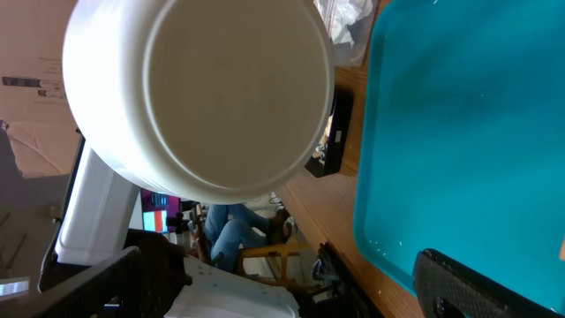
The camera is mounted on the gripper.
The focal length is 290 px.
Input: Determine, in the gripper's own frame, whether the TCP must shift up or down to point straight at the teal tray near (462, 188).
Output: Down.
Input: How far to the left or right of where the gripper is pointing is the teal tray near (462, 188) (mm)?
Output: Right 217 millimeters.
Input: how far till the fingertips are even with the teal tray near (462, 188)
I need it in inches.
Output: 8.9 inches.
